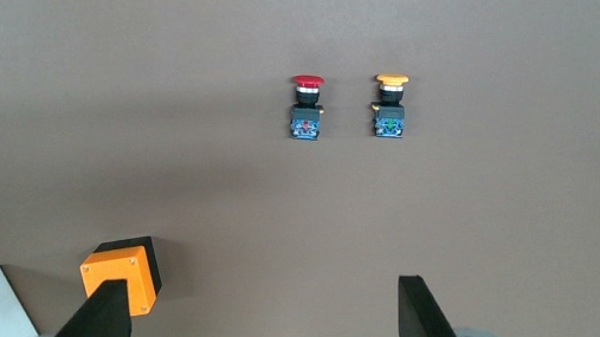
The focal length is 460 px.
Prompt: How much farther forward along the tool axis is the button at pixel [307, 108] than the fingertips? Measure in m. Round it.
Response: 0.41 meters

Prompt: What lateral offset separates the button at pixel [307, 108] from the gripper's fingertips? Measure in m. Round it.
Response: 0.03 meters to the right

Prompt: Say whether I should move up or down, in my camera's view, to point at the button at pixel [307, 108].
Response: Up

